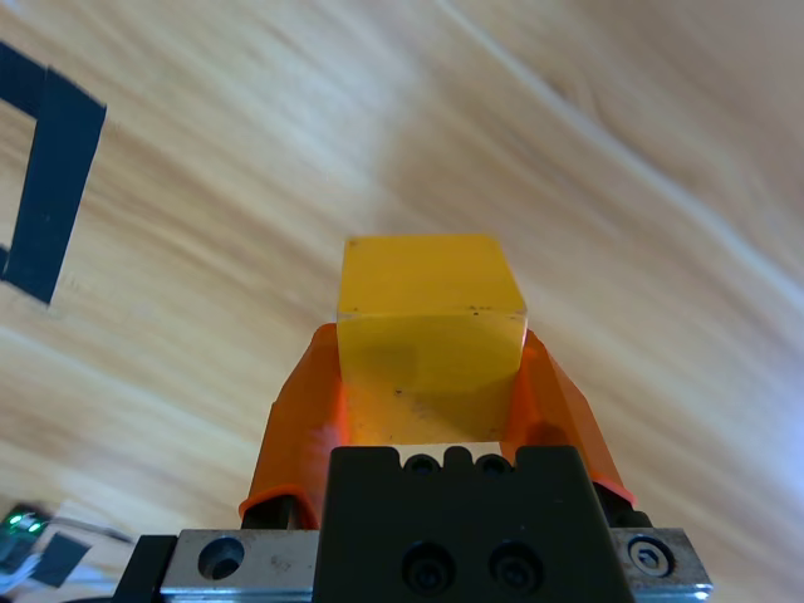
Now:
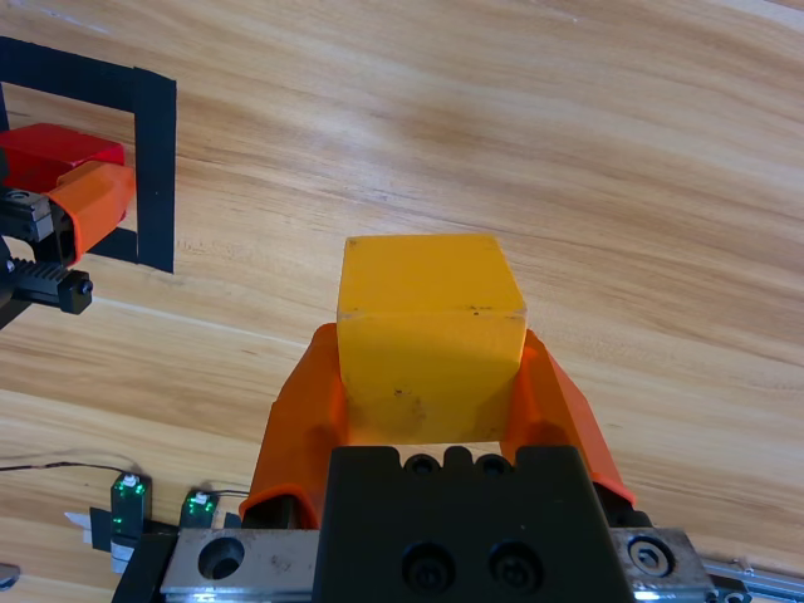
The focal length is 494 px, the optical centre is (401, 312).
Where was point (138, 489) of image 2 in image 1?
out of view
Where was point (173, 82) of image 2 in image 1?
[104, 107]
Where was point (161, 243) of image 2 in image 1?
[41, 270]
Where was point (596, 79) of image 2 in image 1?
[607, 295]
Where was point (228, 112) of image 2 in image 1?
[167, 167]
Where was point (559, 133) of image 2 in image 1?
[547, 329]
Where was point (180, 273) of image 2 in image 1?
[58, 307]
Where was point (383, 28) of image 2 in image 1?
[395, 155]
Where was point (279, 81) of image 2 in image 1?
[245, 160]
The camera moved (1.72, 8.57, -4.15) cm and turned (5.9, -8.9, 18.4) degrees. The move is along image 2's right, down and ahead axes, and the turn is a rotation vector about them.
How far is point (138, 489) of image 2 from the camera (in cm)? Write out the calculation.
In image 1: out of view, so can't triangulate
Depth ≈ 35.3 cm
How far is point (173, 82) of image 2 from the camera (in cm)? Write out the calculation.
In image 1: (104, 107)
Lens distortion: small
With the camera's turn undone = (104, 107) rotated by (-5.9, 8.9, -18.4) degrees = (170, 258)
Parallax in y = 258 - 82 = 176 px
Pixels from centre = 258 - 312 = -54 px
Depth = (focal length × move down - pixels from centre × move ahead) / parallax = (494 × 8.57 - (-54) × (-4.15)) / 176 = (4233.58 - 224.1) / 176 = 4009.48 / 176 = 22.8 cm
